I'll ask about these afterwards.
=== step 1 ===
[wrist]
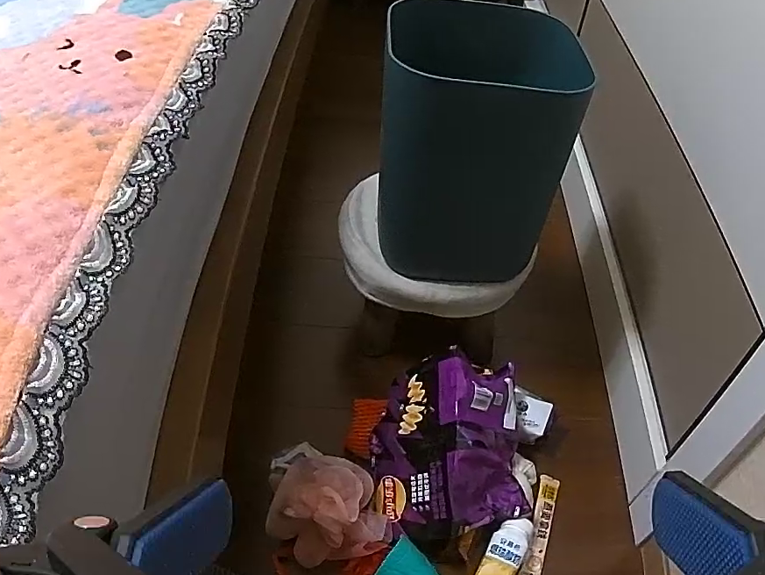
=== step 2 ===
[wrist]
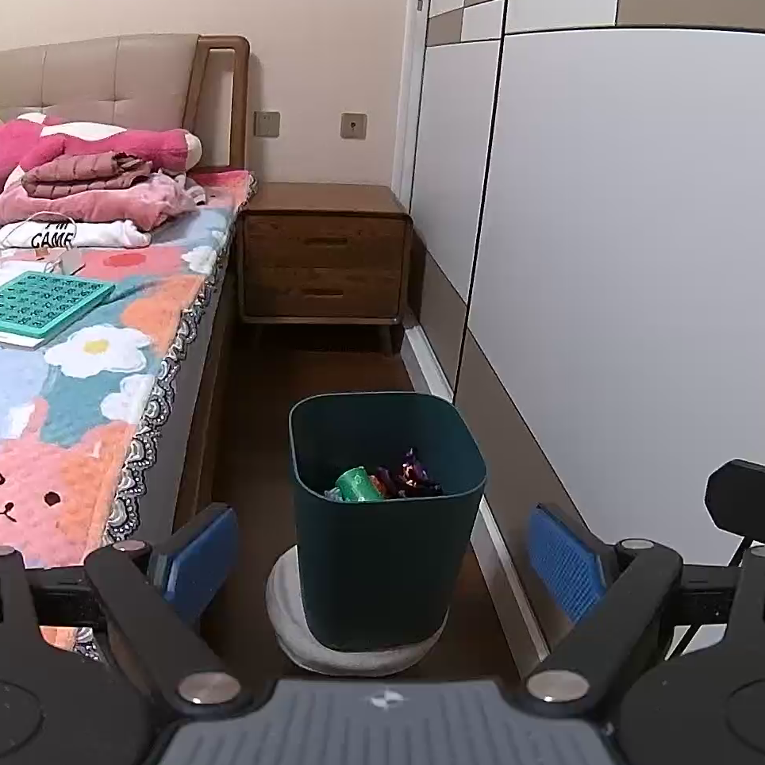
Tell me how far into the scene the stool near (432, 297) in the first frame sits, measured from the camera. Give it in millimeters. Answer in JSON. {"value_mm": 798}
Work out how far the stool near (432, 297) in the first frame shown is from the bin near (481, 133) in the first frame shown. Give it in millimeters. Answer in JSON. {"value_mm": 236}
